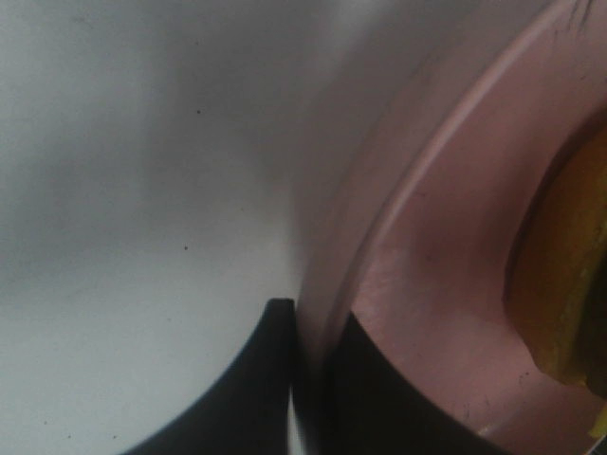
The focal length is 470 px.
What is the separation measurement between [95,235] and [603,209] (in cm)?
14.0

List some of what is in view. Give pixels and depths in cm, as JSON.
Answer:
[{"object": "round pink plate", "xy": [446, 227], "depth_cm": 12.9}, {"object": "burger", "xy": [567, 276], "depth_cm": 13.4}]

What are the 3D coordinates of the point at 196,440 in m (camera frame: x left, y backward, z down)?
(0.014, -0.062, 0.030)

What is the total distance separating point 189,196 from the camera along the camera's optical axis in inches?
5.60

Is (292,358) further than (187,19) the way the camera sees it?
No

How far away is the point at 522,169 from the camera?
5.26 inches

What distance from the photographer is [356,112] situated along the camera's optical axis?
0.519ft

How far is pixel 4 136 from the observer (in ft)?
0.385

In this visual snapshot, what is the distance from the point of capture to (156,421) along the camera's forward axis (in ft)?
0.532

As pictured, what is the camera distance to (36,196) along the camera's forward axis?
12.5 cm

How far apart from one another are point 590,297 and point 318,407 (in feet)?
0.296

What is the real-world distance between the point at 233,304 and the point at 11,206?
0.072m

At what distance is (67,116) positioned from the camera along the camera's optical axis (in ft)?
0.401

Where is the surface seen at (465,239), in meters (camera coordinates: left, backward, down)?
(-0.046, -0.135, 0.009)

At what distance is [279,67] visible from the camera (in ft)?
0.466

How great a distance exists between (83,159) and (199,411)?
0.273ft

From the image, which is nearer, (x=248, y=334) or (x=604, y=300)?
(x=604, y=300)

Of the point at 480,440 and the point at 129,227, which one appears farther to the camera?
the point at 129,227
